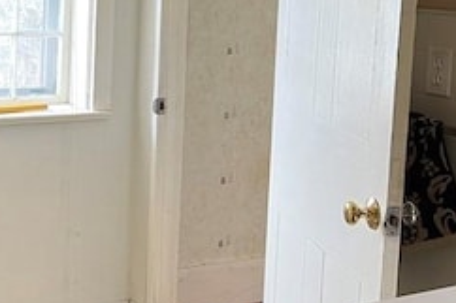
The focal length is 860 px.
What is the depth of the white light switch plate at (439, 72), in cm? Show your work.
Opposite edges: (440, 47), (436, 96)
Real size ≈ 12.5 cm
Size in the image = √((440 − 436)² + (96 − 47)²) = 49 px
Depth = focal length × real size / size in the image = 860 × 12.5 / 49 = 219.4 cm
